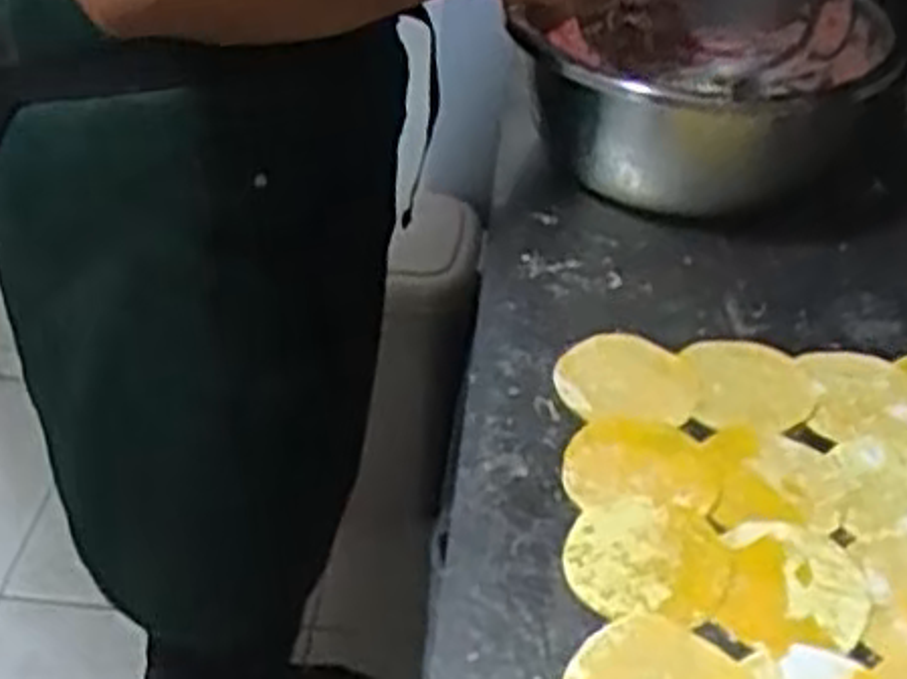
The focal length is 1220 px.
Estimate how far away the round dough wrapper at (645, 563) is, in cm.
61.8
